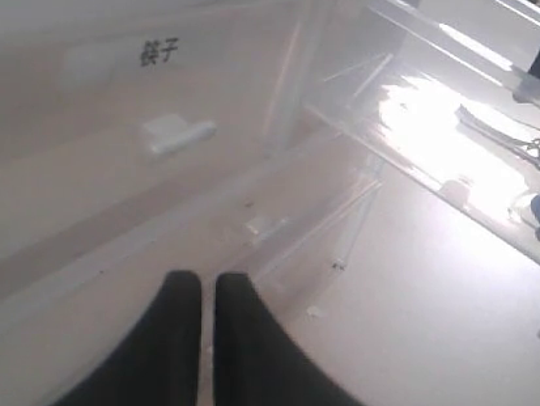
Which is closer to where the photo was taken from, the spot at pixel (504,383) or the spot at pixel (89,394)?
the spot at pixel (89,394)
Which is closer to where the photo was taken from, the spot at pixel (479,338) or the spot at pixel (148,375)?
the spot at pixel (148,375)
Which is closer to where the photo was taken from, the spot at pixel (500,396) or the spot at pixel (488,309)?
the spot at pixel (500,396)
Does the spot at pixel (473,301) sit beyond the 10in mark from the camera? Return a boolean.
true
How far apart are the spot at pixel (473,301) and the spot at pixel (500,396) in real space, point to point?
approximately 3.1in
